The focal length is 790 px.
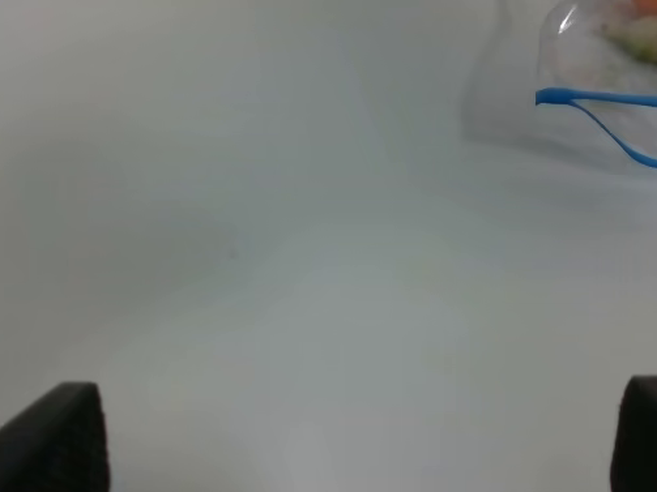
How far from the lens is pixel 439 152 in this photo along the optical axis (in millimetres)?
470

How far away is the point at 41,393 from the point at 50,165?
0.137 meters

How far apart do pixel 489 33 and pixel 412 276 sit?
17.4 centimetres

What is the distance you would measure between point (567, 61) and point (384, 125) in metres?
0.124

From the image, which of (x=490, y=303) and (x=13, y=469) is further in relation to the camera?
(x=490, y=303)

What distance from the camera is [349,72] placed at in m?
0.488

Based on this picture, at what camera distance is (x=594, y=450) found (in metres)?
0.395

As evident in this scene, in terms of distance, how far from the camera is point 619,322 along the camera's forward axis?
1.409 feet

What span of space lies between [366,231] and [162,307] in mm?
120

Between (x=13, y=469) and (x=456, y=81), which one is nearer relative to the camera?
(x=13, y=469)

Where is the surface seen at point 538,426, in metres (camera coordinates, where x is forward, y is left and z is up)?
(0.401, -0.106, -0.091)

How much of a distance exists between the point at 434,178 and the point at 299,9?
142mm

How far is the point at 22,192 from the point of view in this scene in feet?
1.485

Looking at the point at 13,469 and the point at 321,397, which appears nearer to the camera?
the point at 13,469

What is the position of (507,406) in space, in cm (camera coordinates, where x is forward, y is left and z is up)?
(40.5, -9.2, -8.2)

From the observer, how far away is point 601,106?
0.485 meters

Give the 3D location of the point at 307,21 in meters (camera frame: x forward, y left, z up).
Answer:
(0.500, 0.013, 0.142)

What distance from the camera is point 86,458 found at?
11.5cm

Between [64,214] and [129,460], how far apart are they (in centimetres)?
14.6

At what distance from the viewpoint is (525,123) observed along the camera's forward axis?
48.1 cm

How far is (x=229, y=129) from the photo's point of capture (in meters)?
0.472
